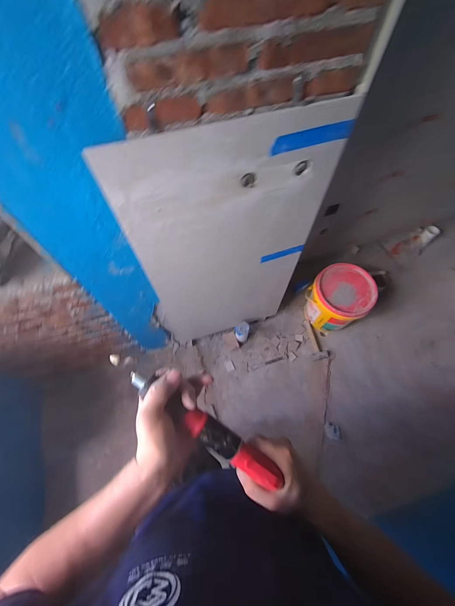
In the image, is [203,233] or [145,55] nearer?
[145,55]

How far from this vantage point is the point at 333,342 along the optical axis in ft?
5.342

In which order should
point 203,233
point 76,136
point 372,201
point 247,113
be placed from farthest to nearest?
1. point 372,201
2. point 203,233
3. point 247,113
4. point 76,136

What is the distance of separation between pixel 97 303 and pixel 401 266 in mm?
1823

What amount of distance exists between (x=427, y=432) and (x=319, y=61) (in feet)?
5.655

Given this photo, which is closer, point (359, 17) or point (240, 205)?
point (359, 17)

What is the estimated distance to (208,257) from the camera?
3.252 feet

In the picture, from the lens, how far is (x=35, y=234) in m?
0.641

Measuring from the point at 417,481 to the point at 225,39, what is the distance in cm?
173.0

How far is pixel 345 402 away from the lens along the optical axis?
1.502m

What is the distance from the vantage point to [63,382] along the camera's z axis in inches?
53.03

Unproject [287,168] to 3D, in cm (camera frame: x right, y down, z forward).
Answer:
(15.6, -34.7, 68.3)

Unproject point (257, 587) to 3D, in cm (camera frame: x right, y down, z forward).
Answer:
(5.6, 53.1, 49.1)

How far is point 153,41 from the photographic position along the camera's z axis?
41.1 centimetres

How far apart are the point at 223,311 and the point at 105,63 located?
3.687 feet

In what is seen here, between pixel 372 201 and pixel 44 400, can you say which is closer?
pixel 44 400

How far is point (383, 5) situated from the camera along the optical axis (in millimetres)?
452

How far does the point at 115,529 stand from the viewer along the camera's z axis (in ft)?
1.033

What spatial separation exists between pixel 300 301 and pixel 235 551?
1.383 metres

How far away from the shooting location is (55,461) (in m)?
1.289

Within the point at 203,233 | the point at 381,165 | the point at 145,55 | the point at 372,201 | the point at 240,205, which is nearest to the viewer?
the point at 145,55

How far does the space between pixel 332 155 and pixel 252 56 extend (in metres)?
0.314

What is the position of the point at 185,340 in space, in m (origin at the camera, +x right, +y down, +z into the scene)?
(-0.252, 0.228, 1.596)
